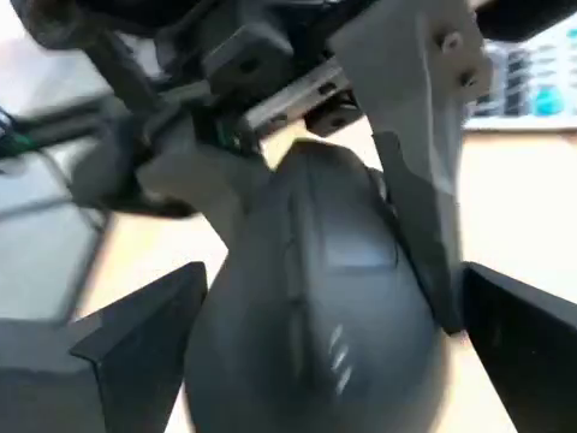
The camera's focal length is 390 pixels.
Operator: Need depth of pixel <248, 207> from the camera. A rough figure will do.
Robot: Approximately 121 mm
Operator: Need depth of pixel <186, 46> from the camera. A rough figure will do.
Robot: Approximately 121 mm
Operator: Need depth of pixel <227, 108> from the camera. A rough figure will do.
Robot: Approximately 132 mm
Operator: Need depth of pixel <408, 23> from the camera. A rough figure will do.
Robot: Approximately 84 mm
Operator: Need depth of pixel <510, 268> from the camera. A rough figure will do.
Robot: Approximately 231 mm
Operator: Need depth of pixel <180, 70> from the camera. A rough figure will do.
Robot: Approximately 122 mm
